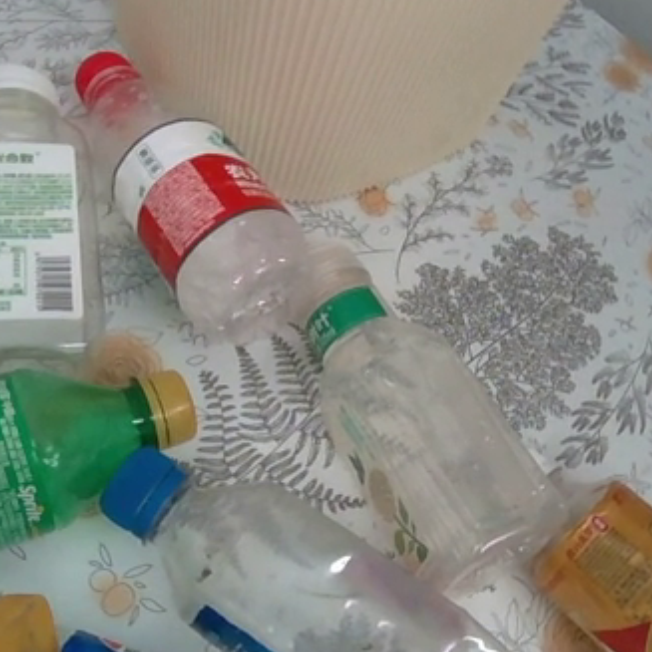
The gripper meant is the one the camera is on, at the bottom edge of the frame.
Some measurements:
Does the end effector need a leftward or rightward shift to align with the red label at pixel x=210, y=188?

Looks like left.

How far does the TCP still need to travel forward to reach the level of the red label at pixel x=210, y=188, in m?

That'd be 0.25 m.

